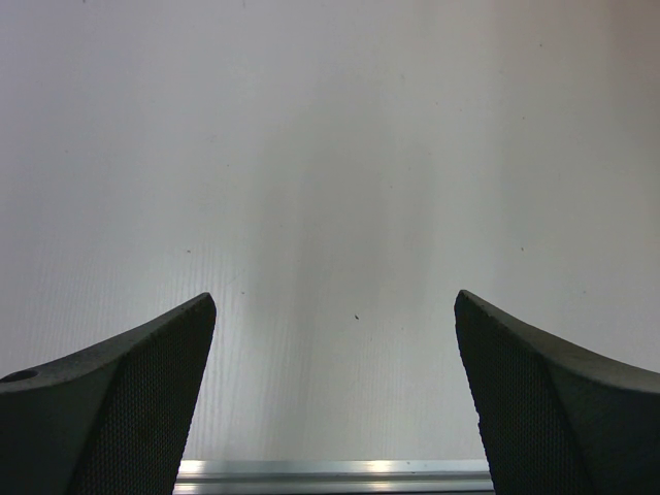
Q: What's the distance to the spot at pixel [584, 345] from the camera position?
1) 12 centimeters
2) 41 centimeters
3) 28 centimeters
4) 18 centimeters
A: 2
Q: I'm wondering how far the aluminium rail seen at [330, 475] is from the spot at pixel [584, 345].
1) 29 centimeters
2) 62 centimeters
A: 1
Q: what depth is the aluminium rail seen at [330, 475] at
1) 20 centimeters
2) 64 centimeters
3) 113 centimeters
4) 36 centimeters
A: 4
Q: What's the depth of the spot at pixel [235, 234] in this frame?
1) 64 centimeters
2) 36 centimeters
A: 2
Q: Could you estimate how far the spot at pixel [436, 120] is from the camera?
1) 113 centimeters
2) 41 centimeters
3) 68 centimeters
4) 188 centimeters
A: 2
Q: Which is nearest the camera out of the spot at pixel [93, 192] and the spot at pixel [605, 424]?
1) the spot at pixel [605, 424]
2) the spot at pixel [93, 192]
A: 1
